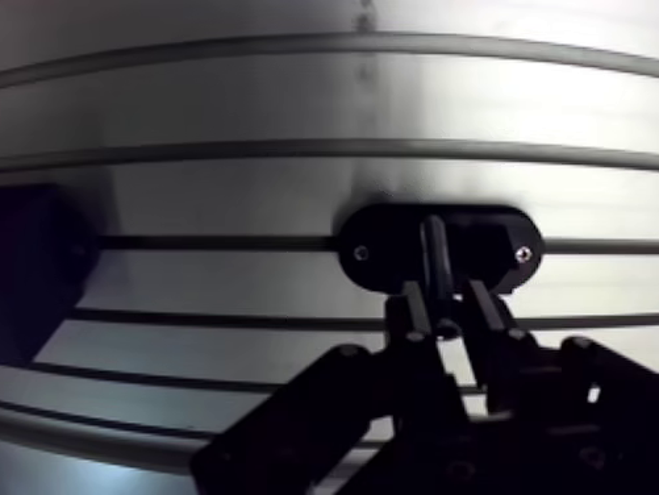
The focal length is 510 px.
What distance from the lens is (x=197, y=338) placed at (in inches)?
11.49

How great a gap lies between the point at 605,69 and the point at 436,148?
0.313 feet

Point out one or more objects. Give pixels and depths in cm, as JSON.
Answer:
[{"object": "black oval holder", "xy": [495, 234], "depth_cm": 23.9}]

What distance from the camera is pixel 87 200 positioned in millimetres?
257

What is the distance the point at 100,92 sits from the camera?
22.9 cm

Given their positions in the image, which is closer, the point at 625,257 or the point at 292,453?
the point at 292,453

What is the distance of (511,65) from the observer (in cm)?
21.0

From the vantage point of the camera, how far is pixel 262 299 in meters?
0.28

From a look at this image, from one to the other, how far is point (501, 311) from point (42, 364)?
0.32 meters

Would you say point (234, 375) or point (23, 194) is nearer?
point (23, 194)

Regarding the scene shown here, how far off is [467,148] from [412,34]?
6.1 cm

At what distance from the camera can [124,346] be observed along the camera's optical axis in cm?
30.0

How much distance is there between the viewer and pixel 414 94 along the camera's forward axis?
0.22 metres

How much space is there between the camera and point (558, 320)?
27.0 cm

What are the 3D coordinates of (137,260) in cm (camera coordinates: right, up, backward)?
(-10.9, -0.7, -27.1)

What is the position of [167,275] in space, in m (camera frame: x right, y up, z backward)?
(-0.091, -0.016, -0.274)

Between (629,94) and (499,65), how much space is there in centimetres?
7.1
